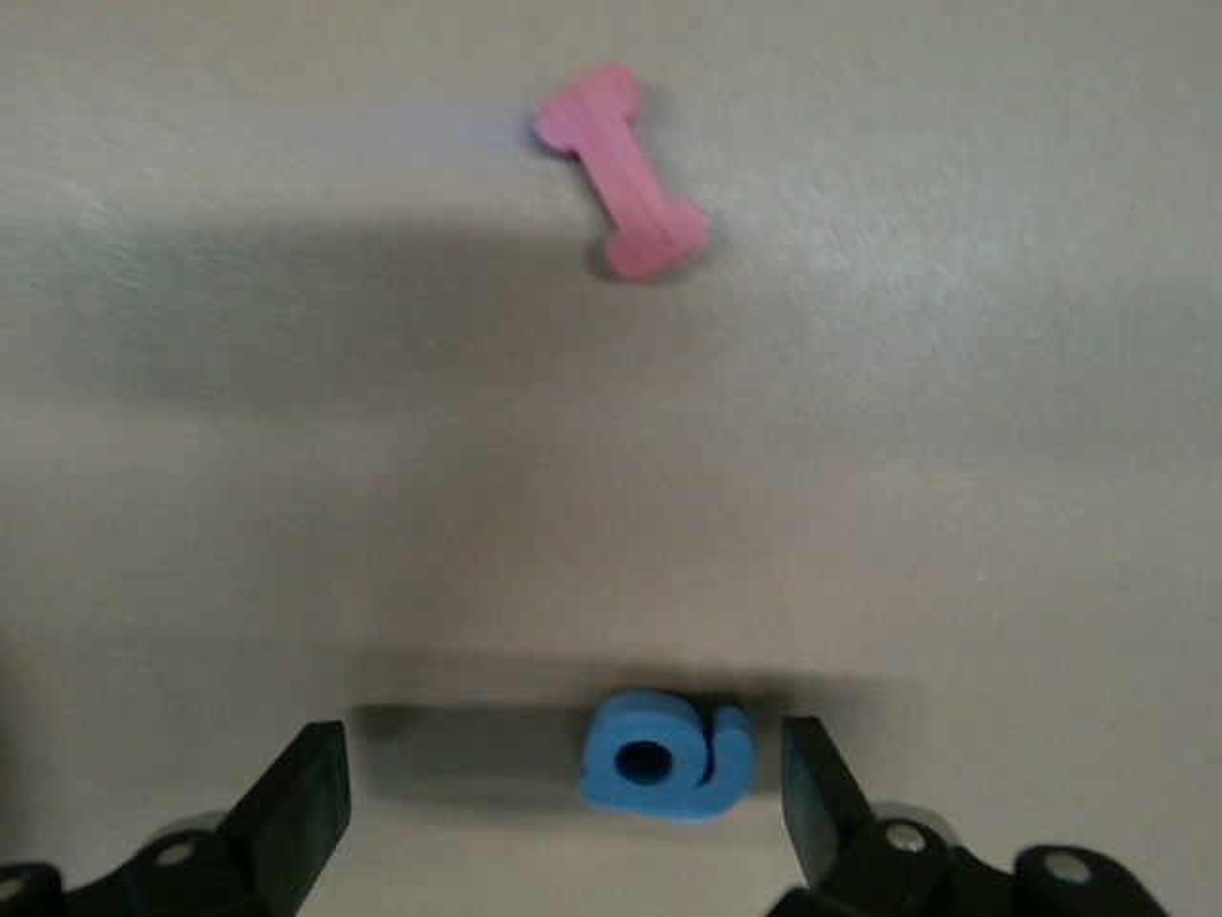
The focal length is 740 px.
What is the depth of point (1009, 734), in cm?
14.7
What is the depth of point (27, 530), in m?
0.137
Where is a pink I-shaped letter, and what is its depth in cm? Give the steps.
Location: (621, 172)
Endpoints: (572, 83), (675, 266)
Span in the image = sqrt((675 - 572)**2 + (266 - 83)**2) = 210 px
Real span ~ 3.3 cm
Depth = focal length * real span / span in the image = 740 * 3.3 / 210 = 11.6 cm
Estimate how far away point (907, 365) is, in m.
0.130
